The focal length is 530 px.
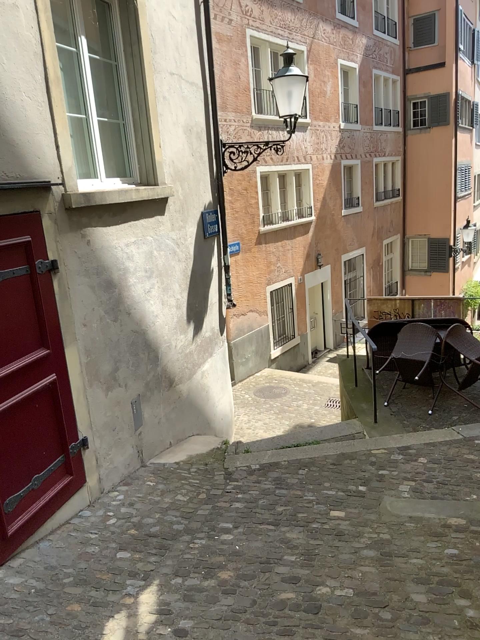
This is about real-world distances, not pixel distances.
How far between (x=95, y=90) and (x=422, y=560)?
13.5 ft

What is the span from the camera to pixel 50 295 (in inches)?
136

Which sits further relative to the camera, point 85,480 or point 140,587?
point 85,480

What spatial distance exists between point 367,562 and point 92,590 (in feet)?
4.94

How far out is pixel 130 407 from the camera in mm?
4660

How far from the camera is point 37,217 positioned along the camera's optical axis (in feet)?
11.0

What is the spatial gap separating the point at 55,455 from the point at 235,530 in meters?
1.29

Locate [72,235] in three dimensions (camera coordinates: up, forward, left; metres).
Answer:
(0.59, 3.76, 1.19)

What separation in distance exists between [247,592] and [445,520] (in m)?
1.48

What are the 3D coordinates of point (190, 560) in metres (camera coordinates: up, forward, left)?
(-1.42, 3.12, 0.30)

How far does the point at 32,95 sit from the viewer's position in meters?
3.35

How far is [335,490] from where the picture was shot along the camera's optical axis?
4070 mm

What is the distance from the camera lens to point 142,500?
400 centimetres

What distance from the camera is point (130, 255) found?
4.55 metres

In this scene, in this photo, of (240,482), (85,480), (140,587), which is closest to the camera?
(140,587)

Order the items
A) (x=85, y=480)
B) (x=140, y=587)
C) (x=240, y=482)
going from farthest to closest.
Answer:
(x=240, y=482) → (x=85, y=480) → (x=140, y=587)

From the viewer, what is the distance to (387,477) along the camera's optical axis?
427 centimetres

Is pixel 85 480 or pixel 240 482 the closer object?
pixel 85 480

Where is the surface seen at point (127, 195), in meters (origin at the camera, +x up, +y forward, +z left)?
(1.01, 4.36, 0.93)

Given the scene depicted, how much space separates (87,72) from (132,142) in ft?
2.24

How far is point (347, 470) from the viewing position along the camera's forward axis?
4496mm

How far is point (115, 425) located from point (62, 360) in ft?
3.28
